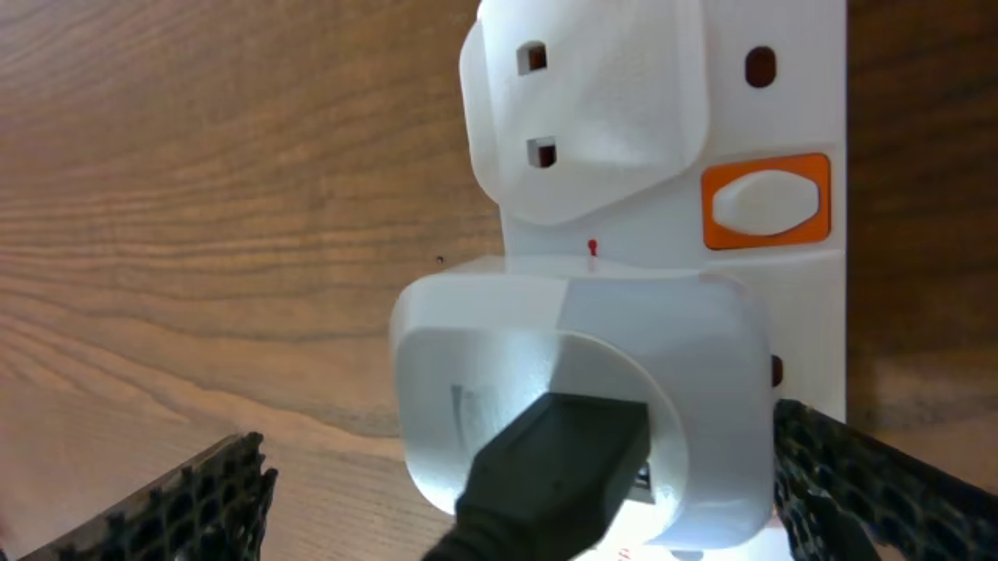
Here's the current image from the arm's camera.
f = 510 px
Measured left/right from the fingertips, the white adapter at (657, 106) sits three centimetres right.
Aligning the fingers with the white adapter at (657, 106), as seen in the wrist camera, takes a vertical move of six centimetres up.
